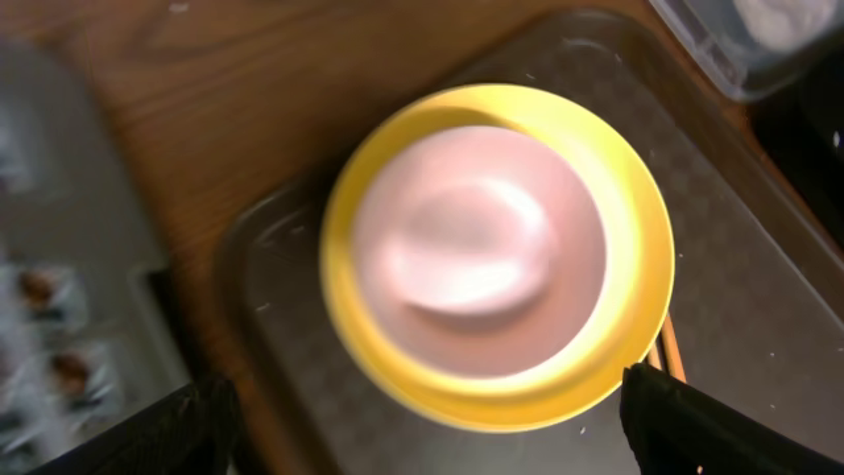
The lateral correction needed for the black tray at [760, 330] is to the right.
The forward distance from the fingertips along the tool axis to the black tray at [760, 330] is 12 centimeters.
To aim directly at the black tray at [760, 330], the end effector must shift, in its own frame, down.
